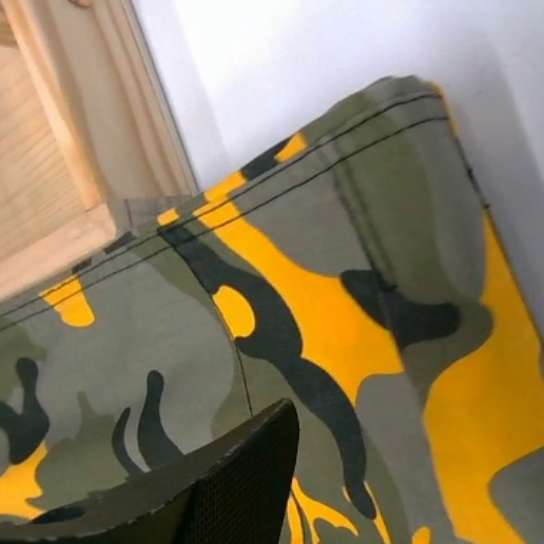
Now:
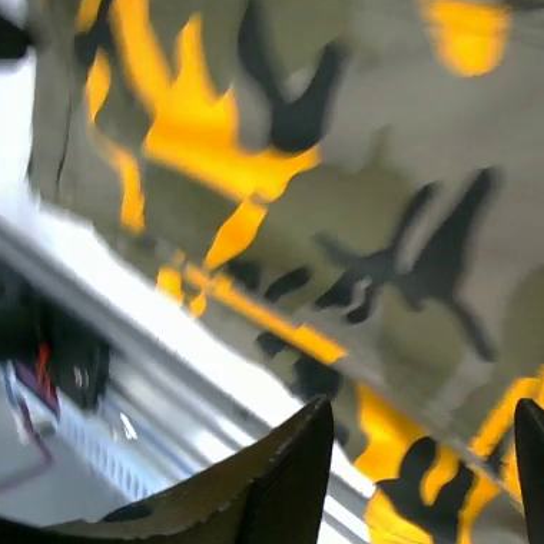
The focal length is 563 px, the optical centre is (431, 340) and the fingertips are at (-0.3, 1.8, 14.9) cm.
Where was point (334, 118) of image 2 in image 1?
[48, 408]
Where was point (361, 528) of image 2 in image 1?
out of view
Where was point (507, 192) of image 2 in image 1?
[166, 381]
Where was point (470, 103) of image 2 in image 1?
[106, 341]
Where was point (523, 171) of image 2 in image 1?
[165, 360]
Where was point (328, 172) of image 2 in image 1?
[60, 447]
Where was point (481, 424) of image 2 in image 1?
out of view
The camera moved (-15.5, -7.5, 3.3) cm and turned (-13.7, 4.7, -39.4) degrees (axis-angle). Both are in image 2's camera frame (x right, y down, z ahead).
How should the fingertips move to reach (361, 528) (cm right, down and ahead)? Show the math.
In image 1: out of view, so can't triangulate
Estimated depth ≈ 33.9 cm
Right of the camera = (x − centre x) × depth ÷ focal length = (361 − 431) × 33.9 ÷ 563 = -4.2 cm
Down from the camera = (y − centre y) × depth ÷ focal length = (528 − 340) × 33.9 ÷ 563 = 11.3 cm
From the fingertips = (right, down, depth) − fingertips = (-4.2, 11.3, 33.9) − (-0.3, 1.8, 14.9) = (-3.9, 9.5, 19.0) cm
Would closing now pinch that exact spot? no
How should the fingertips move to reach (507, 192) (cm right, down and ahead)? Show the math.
In image 1: (166, 381)
Lens distortion: small
With the camera's turn undone = (166, 381) rotated by (13.7, -4.7, 39.4) degrees = (180, 42)
Disparity in x = 180 − 507 = -327 px
Pixels from centre = 180 − 431 = -251 px
Depth = (focal length × move right − pixels from centre × move ahead) ÷ disparity = (563 × (-15.5) − (-251) × 3.3) ÷ (-327) = (-8726.5 − (-828.3)) ÷ (-327) = -7898.2 ÷ (-327) = 24.2 cm
Right of the camera = (x − centre x) × depth ÷ focal length = (507 − 431) × 24.2 ÷ 563 = 3.3 cm
Down from the camera = (y − centre y) × depth ÷ focal length = (192 − 340) × 24.2 ÷ 563 = -6.4 cm
From the fingertips = (right, down, depth) − fingertips = (3.3, -6.4, 24.2) − (-0.3, 1.8, 14.9) = (3.6, -8.2, 9.3) cm
Would closing now pinch that exact spot? no
